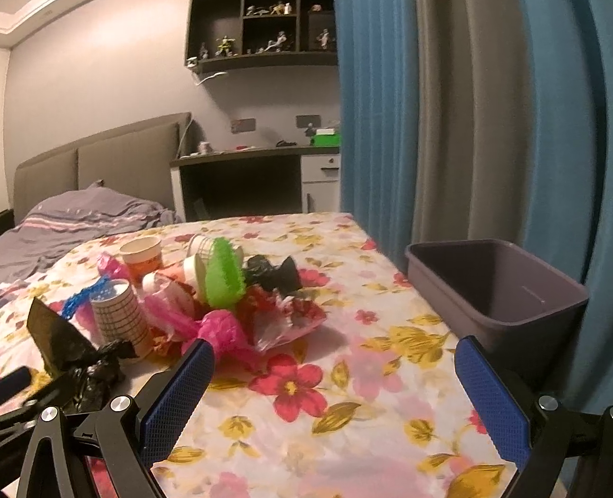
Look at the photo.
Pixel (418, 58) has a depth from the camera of 21.8 inches.
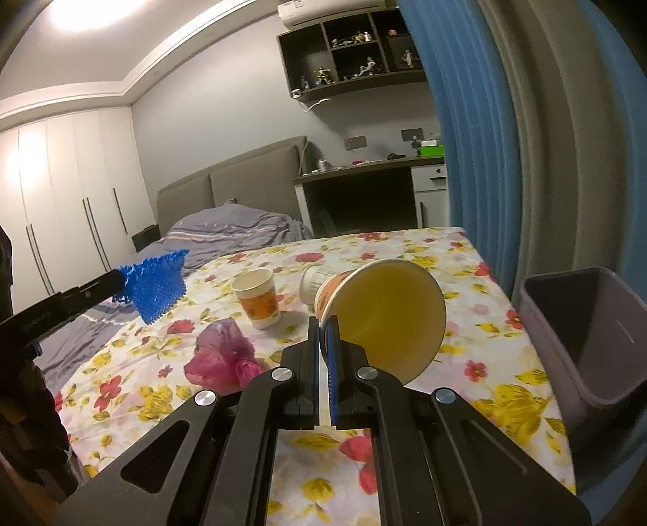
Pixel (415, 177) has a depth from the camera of 51.0 inches.
